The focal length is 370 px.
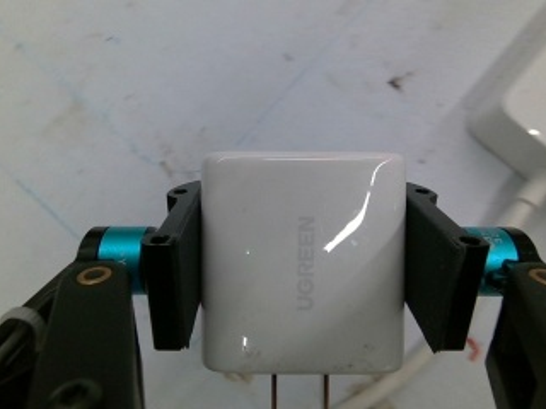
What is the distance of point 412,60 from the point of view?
0.196 m

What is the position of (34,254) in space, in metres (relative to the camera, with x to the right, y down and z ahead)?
(-0.122, 0.026, 0.185)

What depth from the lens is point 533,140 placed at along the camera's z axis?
16.3 centimetres

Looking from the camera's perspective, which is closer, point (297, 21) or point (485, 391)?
point (485, 391)

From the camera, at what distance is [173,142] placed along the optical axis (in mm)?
192

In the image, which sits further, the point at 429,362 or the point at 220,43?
the point at 220,43

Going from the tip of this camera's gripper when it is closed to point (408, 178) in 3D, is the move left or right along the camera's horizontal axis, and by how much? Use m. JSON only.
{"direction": "right", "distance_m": 0.061}

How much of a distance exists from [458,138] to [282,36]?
10.6 centimetres

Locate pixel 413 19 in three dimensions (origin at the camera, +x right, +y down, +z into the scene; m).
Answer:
(0.075, -0.099, 0.199)

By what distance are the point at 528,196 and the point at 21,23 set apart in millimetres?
276

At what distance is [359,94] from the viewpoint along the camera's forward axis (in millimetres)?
194

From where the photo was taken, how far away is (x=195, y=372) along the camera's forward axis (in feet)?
0.582

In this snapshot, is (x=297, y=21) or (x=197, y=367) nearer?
(x=197, y=367)

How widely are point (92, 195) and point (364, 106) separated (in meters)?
0.148

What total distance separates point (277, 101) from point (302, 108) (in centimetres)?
1.4

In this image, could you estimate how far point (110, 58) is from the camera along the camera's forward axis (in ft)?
0.649

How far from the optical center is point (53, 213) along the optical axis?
188 millimetres

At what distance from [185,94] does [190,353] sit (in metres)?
0.132

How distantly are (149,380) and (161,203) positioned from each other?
0.284 feet

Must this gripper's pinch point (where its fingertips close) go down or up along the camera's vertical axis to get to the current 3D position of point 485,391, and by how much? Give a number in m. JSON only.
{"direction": "down", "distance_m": 0.081}

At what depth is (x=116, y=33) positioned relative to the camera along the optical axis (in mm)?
200

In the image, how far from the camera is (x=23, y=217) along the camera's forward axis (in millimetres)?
188

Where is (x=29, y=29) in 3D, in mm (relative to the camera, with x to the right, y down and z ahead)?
(-135, -97, 201)

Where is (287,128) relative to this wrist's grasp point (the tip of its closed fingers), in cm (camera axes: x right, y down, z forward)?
(0.0, -4.7, 7.8)

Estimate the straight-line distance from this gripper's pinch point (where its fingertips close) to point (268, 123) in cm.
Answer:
9.4
